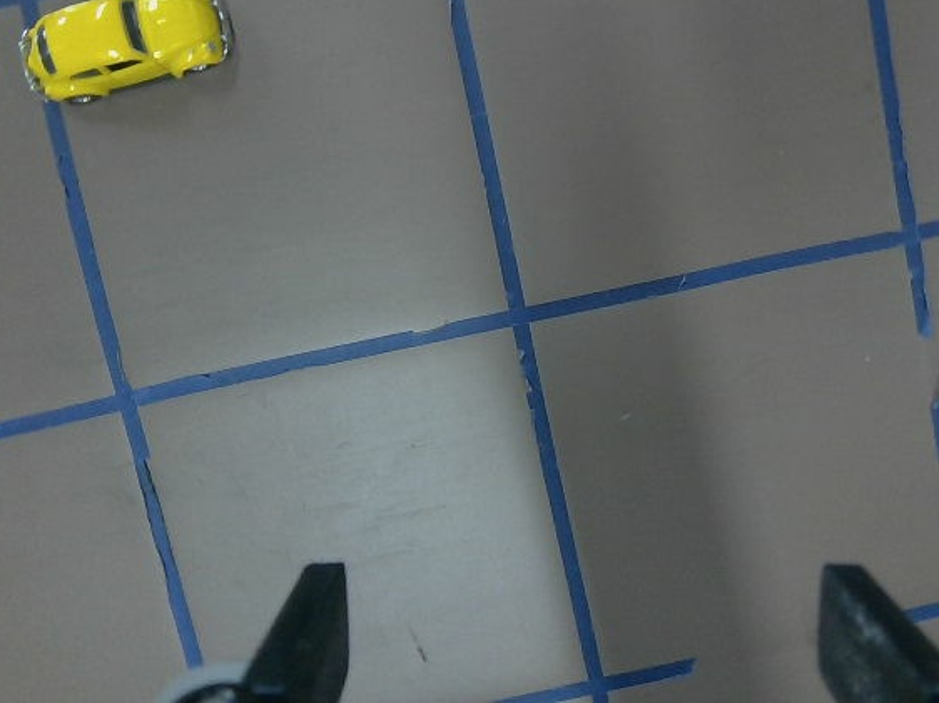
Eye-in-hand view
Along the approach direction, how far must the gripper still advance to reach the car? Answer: The gripper's remaining advance to be level with the car is 268 millimetres.
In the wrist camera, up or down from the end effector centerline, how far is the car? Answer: In the gripper frame, the vertical correction needed to align with the car is 167 millimetres up.
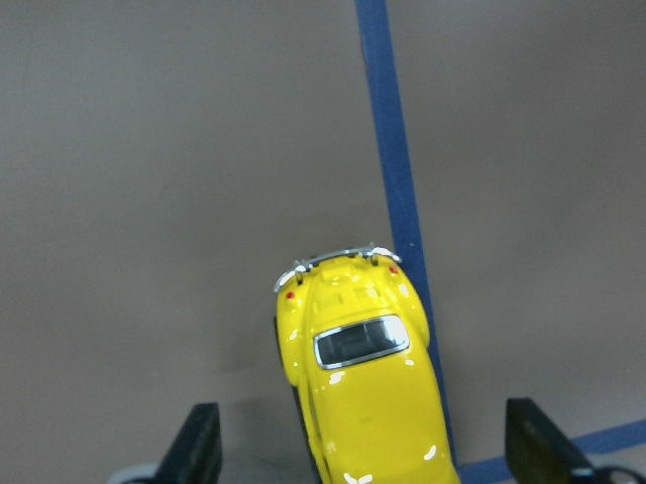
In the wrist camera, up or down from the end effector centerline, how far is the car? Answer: In the gripper frame, the vertical correction needed to align with the car is 35 millimetres up.
